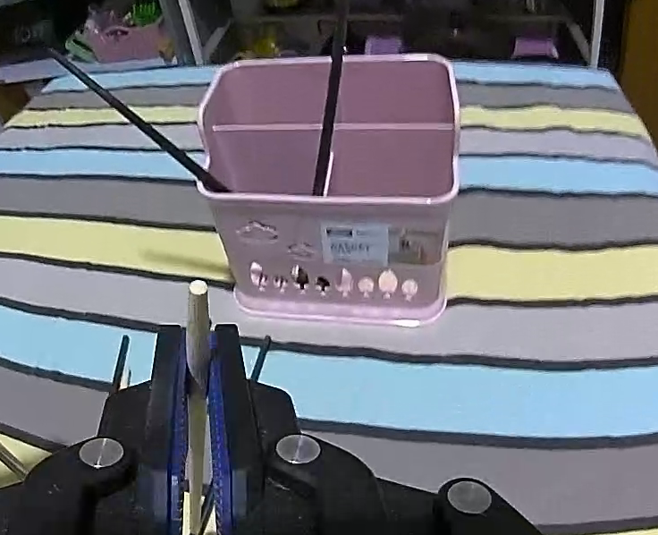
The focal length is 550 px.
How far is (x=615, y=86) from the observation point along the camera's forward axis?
0.549 meters

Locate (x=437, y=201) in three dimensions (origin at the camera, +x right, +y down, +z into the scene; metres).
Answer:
(0.057, -0.032, 0.280)

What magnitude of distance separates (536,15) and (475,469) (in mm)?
1409

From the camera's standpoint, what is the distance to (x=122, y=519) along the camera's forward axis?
0.223 ft

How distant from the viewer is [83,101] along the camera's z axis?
2.038 ft

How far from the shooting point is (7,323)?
37.3 centimetres

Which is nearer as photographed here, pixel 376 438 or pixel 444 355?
pixel 376 438

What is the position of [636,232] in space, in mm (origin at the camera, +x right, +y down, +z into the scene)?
(243, -19, 381)

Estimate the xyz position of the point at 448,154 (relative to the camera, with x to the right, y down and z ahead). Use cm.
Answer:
(6.9, -6.1, 30.2)

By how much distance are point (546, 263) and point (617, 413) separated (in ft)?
0.411

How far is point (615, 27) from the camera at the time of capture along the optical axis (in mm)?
1241

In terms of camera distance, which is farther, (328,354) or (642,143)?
(642,143)

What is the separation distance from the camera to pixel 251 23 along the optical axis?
149.1 centimetres

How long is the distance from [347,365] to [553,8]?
1.405 meters

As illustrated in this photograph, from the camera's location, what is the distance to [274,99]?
13.61 inches

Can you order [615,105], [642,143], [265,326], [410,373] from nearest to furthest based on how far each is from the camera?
[410,373]
[265,326]
[642,143]
[615,105]

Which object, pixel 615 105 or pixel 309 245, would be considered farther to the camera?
pixel 615 105

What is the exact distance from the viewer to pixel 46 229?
441 millimetres

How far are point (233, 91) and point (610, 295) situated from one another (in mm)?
292

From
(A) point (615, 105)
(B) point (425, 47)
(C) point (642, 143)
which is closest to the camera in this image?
(C) point (642, 143)

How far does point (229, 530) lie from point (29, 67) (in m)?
1.662

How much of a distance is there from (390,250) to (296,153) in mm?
79

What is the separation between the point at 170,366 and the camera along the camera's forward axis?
102mm
